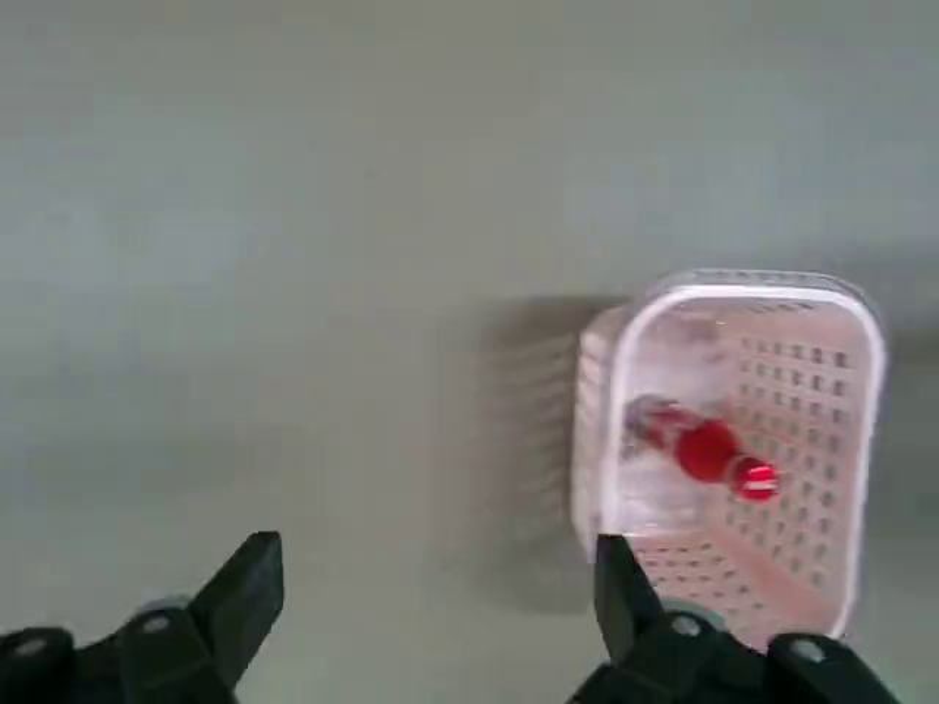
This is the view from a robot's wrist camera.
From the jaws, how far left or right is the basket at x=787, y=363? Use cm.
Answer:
That's 26 centimetres right.
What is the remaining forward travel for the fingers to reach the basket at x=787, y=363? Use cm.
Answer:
About 32 centimetres along the axis.
